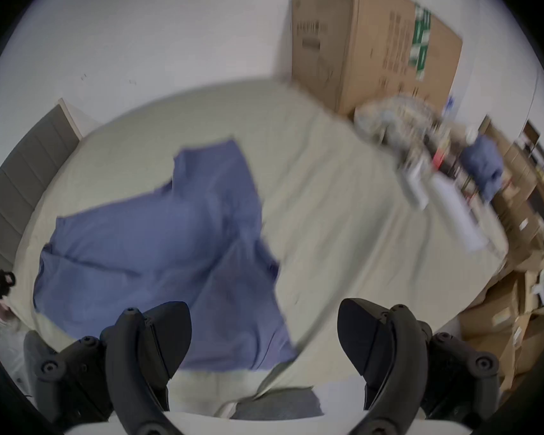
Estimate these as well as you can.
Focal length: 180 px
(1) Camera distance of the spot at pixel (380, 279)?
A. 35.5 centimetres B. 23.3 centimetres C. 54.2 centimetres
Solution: B
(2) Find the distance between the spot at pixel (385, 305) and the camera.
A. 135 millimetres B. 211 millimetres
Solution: B
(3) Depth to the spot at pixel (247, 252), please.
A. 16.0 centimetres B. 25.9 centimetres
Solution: B
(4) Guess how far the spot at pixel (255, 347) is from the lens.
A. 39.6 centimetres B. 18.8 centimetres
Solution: B
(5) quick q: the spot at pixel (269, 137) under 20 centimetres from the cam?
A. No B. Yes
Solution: A
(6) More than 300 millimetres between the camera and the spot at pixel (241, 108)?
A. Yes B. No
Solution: A
